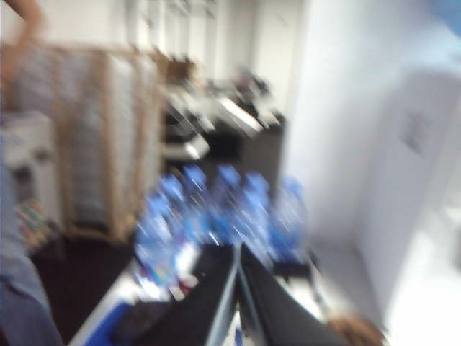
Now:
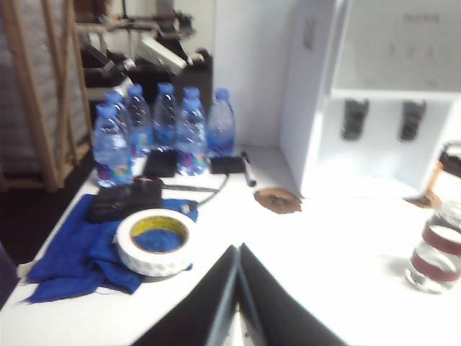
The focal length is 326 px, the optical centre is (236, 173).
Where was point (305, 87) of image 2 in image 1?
[403, 195]
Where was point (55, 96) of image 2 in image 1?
[130, 154]
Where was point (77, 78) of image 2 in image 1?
[153, 135]
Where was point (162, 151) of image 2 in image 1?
[216, 242]
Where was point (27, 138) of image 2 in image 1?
[99, 190]
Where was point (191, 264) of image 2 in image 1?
out of view
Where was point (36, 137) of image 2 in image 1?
[107, 191]
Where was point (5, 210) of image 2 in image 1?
[67, 260]
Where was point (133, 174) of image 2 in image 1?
[180, 271]
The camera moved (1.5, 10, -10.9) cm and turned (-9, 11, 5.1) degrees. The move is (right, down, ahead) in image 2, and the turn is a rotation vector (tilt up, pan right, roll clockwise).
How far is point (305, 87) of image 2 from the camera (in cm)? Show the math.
Match in image 1: (403, 195)
Lens distortion: small
Without the rotation = (403, 195) rotated by (9, -11, -5.1) degrees = (330, 133)
Disparity in y = 133 - 87 = 46 px
Pixels from centre = 133 - 173 = -40 px
Depth = (focal length × move down - pixels from centre × move ahead) / disparity = (326 × 10 - (-40) × (-10.9)) / 46 = (3260 - 436) / 46 = 2824 / 46 = 61.4 cm
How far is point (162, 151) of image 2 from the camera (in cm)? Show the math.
Match in image 1: (216, 242)
Lens distortion: small
Without the rotation = (216, 242) rotated by (9, -11, -5.1) degrees = (157, 195)
Disparity in y = 195 - 151 = 44 px
Pixels from centre = 195 - 173 = 22 px
Depth = (focal length × move down - pixels from centre × move ahead) / disparity = (326 × 10 - 22 × (-10.9)) / 44 = (3260 - (-239.8)) / 44 = 3499.8 / 44 = 79.5 cm
